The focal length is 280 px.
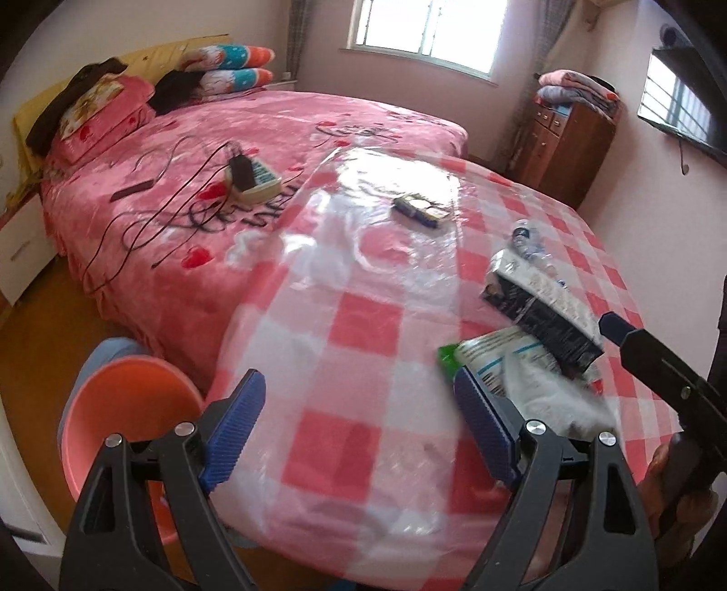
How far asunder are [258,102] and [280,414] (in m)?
1.66

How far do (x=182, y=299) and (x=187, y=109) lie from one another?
63.78 inches

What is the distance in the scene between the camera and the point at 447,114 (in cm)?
208.0

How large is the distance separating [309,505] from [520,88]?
2.84 metres

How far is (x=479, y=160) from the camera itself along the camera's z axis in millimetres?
2239

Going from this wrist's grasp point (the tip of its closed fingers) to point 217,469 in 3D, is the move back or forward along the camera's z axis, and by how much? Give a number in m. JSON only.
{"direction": "back", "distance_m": 0.068}

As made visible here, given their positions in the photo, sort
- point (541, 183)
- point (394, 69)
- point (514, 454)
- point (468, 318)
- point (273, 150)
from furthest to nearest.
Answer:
point (394, 69), point (541, 183), point (273, 150), point (468, 318), point (514, 454)

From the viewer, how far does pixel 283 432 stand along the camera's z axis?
0.16 metres

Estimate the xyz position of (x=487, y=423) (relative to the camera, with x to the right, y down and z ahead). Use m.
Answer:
(0.042, 0.041, 0.078)

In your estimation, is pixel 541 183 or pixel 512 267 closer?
pixel 512 267

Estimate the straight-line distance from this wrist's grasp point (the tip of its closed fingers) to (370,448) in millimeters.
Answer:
74

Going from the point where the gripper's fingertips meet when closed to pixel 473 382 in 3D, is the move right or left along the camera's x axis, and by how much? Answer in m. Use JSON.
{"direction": "right", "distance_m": 0.044}

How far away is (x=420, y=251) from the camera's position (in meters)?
0.31

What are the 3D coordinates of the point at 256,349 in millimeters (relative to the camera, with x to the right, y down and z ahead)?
(-74, 37, 189)

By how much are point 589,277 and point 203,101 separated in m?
2.09

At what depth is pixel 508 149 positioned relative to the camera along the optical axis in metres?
2.03

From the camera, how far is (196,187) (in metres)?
0.55

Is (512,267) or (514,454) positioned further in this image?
(512,267)

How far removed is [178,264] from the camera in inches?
14.04

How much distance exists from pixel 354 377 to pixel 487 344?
10.6 centimetres

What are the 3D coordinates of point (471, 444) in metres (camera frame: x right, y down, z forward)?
(0.082, 0.107, 0.171)

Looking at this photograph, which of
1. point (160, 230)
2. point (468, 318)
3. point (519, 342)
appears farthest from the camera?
point (160, 230)

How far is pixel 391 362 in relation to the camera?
0.691 ft

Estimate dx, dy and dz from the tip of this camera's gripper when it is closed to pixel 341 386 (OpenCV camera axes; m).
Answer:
(-0.013, 0.029, 0.062)

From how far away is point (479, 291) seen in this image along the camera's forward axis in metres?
0.28

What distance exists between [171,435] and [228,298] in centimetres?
29.6
